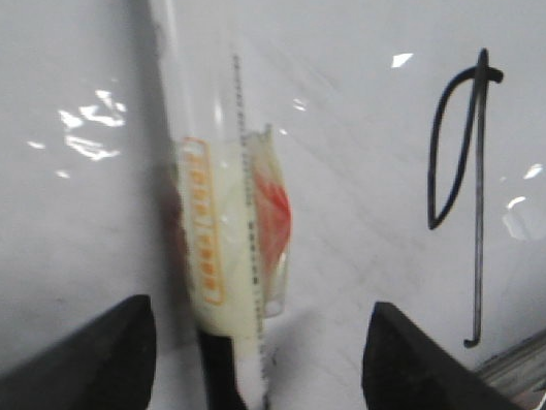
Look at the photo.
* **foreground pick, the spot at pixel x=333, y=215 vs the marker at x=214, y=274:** the marker at x=214, y=274
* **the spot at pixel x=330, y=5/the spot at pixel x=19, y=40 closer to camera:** the spot at pixel x=19, y=40
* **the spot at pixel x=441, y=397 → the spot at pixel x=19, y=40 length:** 94 millimetres
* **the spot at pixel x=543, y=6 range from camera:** 159 millimetres
